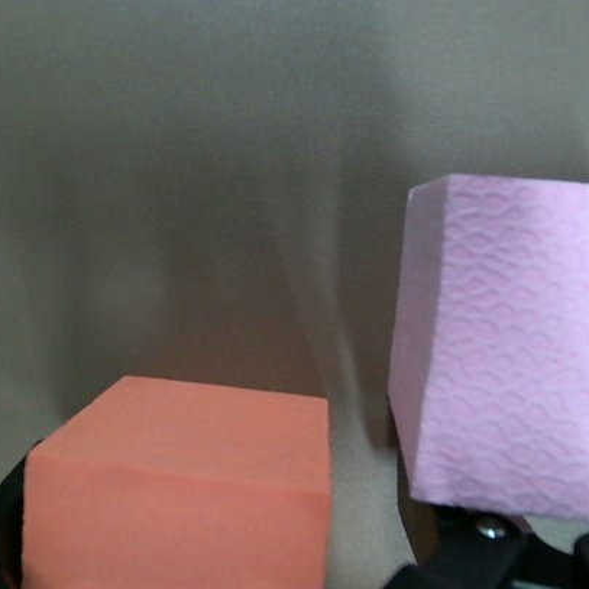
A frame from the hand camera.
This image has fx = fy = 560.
**Question:** If the photo were flipped upside down, which of the orange block near (175,484) or the pink block near (562,358) would end up nearer the top edge?
**Answer:** The orange block

**Question:** If pixels are streamed from the bottom row upward, does the pink block near (562,358) arrive after the orange block near (175,484)?
**Answer:** Yes

**Question:** If I drag the pink block near (562,358) straight away from the orange block near (175,484), which way does it move in the image, right or left?
**Answer:** Right

**Question:** If this image were shown on a transparent display and viewed from its front, is the orange block near (175,484) to the right or left of the pink block near (562,358)?
**Answer:** Left

